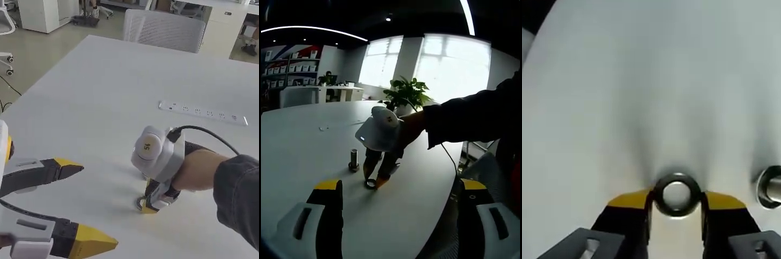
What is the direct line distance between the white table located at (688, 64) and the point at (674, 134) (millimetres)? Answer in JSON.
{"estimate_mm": 65}
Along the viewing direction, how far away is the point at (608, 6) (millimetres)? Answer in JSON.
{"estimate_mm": 176}
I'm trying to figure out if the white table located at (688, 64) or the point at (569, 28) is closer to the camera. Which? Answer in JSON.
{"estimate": "white table located at (688, 64)"}
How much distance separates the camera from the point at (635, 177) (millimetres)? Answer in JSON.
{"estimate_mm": 130}
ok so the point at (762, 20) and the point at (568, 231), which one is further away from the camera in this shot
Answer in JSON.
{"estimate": "point at (762, 20)"}
